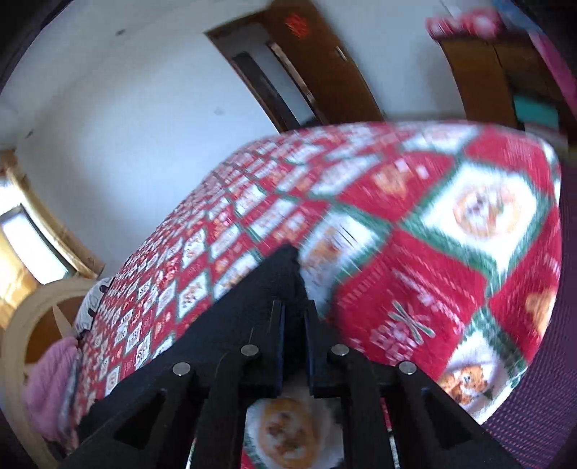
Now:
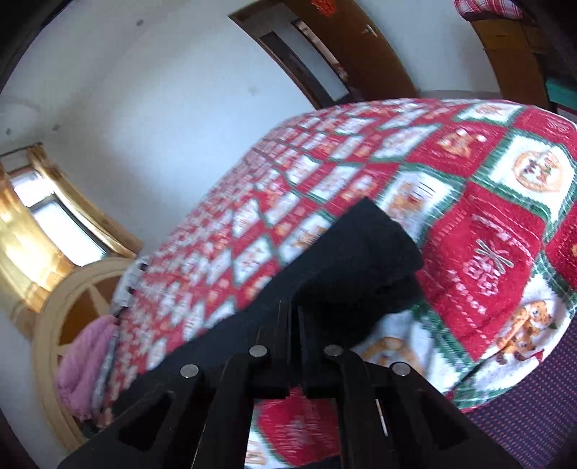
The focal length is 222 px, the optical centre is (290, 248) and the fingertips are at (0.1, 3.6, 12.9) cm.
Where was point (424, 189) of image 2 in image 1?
[345, 236]
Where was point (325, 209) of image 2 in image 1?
[257, 248]
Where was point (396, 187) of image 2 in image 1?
[321, 231]
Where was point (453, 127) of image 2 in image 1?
[394, 158]
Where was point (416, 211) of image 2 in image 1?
[332, 263]
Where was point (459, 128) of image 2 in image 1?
[400, 161]
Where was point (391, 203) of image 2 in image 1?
[313, 249]
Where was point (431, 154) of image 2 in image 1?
[363, 193]
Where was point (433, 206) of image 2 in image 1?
[349, 259]
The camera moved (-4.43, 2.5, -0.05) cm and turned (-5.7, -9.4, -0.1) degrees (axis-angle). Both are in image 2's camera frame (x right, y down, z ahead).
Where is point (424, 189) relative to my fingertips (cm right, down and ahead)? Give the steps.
Same point in image 1: (345, 236)
Lens distortion: too large to triangulate
Depth by eye ≈ 16.1 cm
Right of the camera ≈ 11.6 cm
Down from the camera ≈ -5.1 cm
Offset = (right, down, depth) − fingertips = (11.6, -5.1, 16.1) − (0.1, 3.6, 12.9) = (11.5, -8.7, 3.2) cm
Would the fingertips close on that exact spot? no
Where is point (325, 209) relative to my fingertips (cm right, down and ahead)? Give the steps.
Same point in image 1: (257, 248)
Lens distortion: small
Without the rotation = (257, 248) rotated by (5.7, 9.4, 0.1) degrees = (294, 226)
Shift in x = 294 − 325 = -31 px
Pixels from centre = 294 − 290 = 4 px
Depth = (focal length × move right − pixels from centre × move ahead) ÷ shift = (222 × (-4.43) − 4 × (-0.05)) ÷ (-31) = (-983.46 − (-0.2)) ÷ (-31) = -983.26 ÷ (-31) = 31.7 cm
Right of the camera = (x − centre x) × depth ÷ focal length = (325 − 290) × 31.7 ÷ 222 = 5.0 cm
Down from the camera = (y − centre y) × depth ÷ focal length = (209 − 248) × 31.7 ÷ 222 = -5.6 cm
Offset = (right, down, depth) − fingertips = (5.0, -5.6, 31.7) − (0.1, 3.6, 12.9) = (4.9, -9.2, 18.8) cm
Would the fingertips close on that exact spot? no
